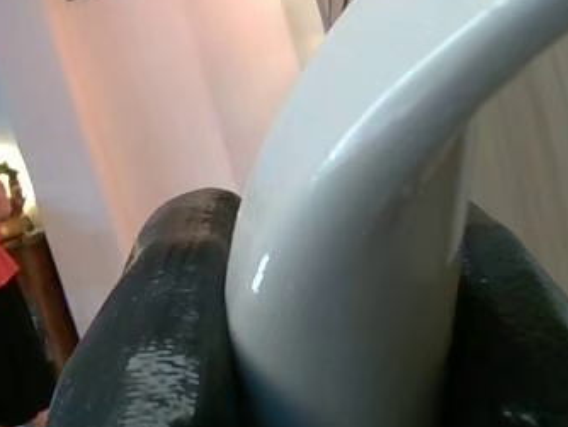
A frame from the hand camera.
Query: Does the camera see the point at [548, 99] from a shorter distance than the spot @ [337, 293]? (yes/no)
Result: No.
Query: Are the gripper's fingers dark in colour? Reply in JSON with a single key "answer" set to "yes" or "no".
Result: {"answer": "yes"}
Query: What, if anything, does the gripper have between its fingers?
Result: It has a smooth, glossy, pale grey or white curved object between its fingers.
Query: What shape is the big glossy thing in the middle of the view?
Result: Curved and rounded, like a bent tube
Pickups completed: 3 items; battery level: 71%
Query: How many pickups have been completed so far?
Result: So far, 3 items have been picked up.
